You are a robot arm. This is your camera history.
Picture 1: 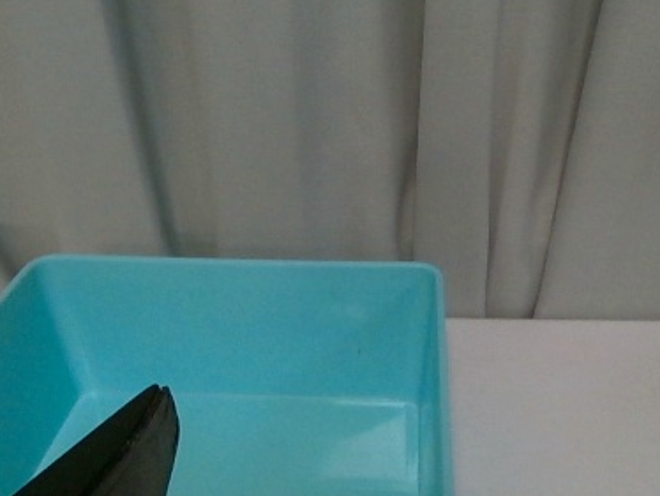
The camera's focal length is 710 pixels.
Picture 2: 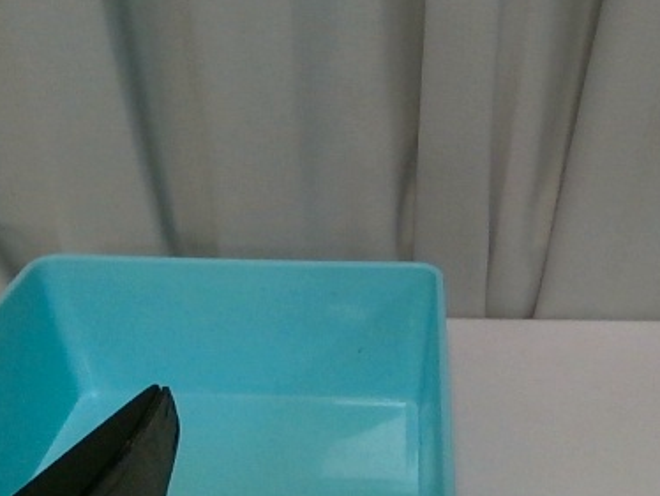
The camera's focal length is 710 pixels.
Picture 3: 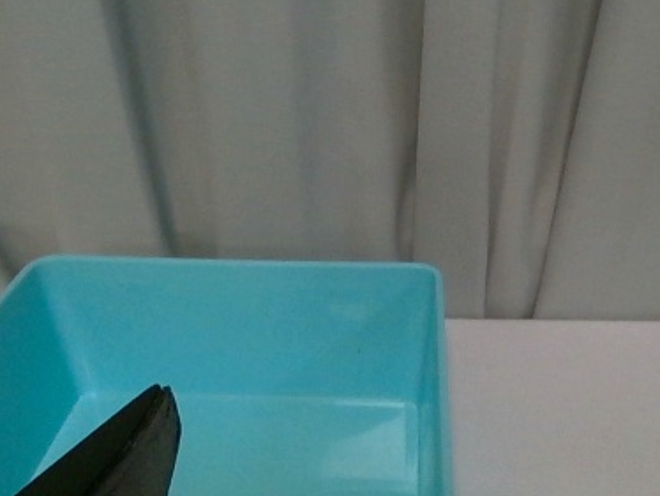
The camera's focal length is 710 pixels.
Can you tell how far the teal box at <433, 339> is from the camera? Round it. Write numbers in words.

fifteen inches

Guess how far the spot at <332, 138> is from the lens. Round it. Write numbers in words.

eighteen inches

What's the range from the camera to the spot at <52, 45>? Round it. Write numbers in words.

seventeen inches

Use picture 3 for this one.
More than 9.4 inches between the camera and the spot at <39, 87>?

yes

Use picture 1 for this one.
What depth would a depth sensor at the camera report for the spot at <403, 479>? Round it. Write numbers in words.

sixteen inches

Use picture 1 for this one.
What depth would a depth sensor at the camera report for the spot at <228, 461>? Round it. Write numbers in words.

seventeen inches

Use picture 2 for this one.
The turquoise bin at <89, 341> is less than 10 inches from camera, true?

no

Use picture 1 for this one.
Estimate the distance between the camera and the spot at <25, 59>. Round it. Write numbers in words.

seventeen inches

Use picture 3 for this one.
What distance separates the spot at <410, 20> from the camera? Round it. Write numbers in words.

sixteen inches

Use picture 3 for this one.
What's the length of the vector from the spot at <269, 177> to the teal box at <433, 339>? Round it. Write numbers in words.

six inches

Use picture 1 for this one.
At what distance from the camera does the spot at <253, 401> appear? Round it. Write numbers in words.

eighteen inches

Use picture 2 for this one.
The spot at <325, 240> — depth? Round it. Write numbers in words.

nineteen inches

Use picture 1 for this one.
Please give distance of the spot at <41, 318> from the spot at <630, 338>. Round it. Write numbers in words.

sixteen inches

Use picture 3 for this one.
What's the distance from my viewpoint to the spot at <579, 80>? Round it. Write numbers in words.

seventeen inches

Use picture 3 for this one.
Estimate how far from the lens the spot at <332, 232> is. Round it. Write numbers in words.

nineteen inches

